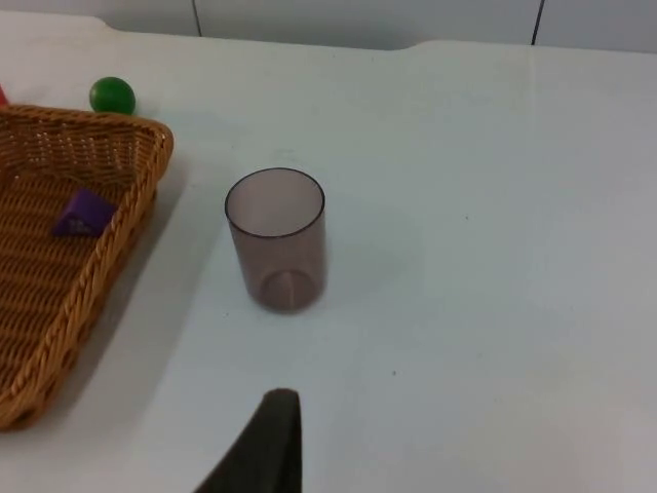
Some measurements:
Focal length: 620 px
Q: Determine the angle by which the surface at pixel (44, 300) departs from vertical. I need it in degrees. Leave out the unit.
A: 85
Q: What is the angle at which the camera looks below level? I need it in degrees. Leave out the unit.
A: 47
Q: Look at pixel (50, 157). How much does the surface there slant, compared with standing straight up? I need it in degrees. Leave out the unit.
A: 19
